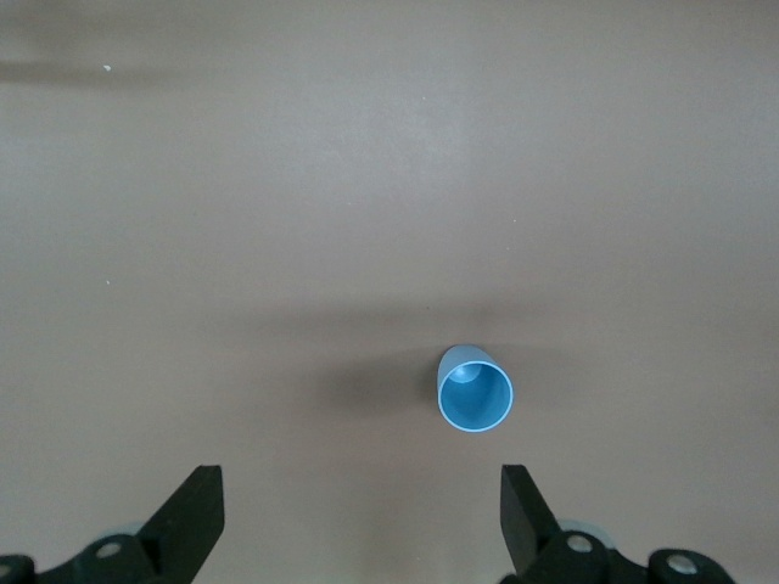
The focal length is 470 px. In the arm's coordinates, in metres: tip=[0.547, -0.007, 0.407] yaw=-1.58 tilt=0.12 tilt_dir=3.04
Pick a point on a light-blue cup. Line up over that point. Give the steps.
Light-blue cup: pixel (475, 388)
Where the gripper would land: (388, 276)
Offset right in the image ≈ 0.103 m
Offset up in the image ≈ -0.135 m
Image right, in the arm's axes = (cos(yaw), sin(yaw)) = (cos(-1.58), sin(-1.58)) = (-0.009, -1.000)
Image up, in the arm's axes = (-sin(yaw), cos(yaw)) = (1.000, -0.009)
Move = offset right × image right + offset up × image up = 0.103 × (-0.009, -1.000) + (-0.135) × (1.000, -0.009) = (-0.136, -0.102) m
Target = tip + move = (0.547, -0.007) + (-0.136, -0.102) = (0.411, -0.109) m
Distance to move = √((-0.136)² + (-0.102)²) = 0.170 m
Already lined up (within 0.02 m)? 0.170 ≥ 0.02, so no
